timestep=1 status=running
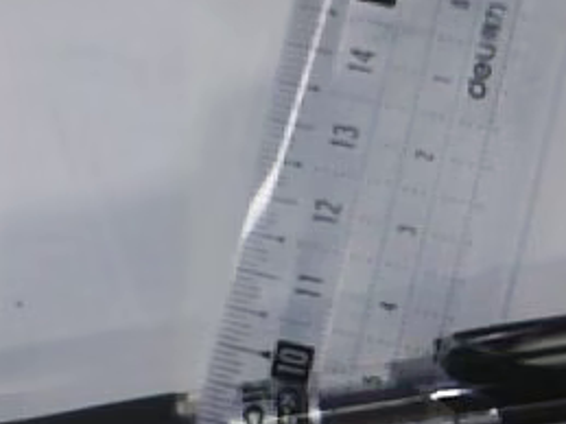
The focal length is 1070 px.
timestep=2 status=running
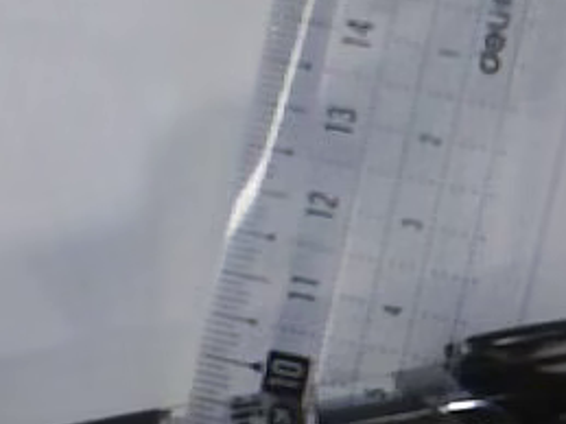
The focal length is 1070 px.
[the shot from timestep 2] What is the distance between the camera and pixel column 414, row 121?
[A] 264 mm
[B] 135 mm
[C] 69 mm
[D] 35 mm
B

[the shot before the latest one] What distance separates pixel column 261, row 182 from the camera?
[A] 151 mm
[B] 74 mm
A

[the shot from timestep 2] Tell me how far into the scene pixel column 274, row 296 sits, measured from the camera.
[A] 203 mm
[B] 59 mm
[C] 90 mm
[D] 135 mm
D

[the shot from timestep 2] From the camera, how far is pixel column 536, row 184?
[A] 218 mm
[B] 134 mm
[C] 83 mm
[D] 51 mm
B

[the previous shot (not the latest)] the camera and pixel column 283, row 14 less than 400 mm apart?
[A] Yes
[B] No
A

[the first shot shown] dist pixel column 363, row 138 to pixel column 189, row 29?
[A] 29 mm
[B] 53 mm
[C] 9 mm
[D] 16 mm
A

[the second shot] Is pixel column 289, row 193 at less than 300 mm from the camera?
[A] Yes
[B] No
A

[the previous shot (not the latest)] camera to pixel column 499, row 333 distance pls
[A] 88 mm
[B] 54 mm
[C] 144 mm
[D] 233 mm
C

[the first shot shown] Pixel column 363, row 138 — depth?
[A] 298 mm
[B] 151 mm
B

